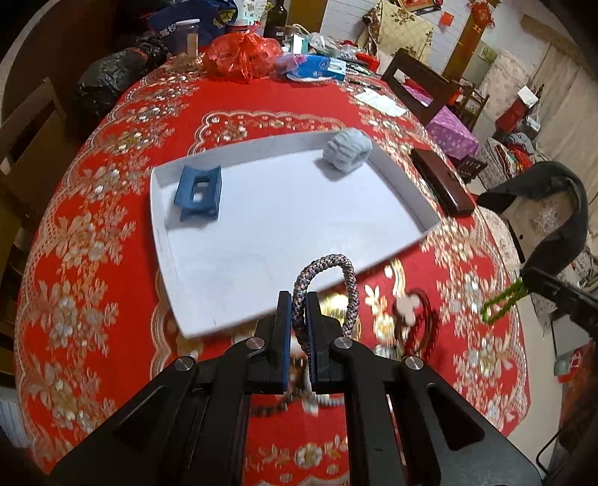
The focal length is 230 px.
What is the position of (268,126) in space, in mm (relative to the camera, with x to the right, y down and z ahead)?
(-48, -211, 367)

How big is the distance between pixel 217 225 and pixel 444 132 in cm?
211.5

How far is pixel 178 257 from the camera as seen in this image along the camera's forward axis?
0.22m

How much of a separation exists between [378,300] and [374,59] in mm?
1555

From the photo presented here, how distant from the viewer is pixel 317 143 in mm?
338

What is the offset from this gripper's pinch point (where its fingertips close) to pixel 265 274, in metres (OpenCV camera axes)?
(-0.031, -0.005, 0.100)

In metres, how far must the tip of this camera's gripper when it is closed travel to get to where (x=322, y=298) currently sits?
0.10

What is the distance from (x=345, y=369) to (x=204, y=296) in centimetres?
17.4

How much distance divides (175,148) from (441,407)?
40.4 cm

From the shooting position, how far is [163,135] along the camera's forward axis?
32.0 centimetres

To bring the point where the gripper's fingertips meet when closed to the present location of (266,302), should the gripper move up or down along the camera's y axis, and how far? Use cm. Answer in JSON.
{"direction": "down", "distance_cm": 2.1}

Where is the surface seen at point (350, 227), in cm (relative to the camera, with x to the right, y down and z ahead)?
(6.8, -2.2, 27.9)

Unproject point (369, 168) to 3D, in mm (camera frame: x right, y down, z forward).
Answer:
(120, -126, 349)

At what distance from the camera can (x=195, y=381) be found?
0.197ft

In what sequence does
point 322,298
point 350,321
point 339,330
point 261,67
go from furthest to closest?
point 261,67 > point 322,298 > point 350,321 > point 339,330

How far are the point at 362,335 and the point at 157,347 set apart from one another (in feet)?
0.67

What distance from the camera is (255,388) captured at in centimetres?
6.6

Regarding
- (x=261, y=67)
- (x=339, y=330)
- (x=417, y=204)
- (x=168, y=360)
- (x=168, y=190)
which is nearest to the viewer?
(x=339, y=330)

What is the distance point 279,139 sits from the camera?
303 mm

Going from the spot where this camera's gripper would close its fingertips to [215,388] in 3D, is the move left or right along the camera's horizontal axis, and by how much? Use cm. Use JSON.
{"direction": "left", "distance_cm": 2.4}

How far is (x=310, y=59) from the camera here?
1.530 ft

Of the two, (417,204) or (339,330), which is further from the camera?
(417,204)

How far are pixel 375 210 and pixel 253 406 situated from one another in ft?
0.91

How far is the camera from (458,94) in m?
2.01

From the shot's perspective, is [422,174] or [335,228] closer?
[335,228]

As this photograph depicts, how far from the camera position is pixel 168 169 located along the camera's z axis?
0.25 meters

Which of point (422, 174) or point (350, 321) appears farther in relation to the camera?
point (422, 174)
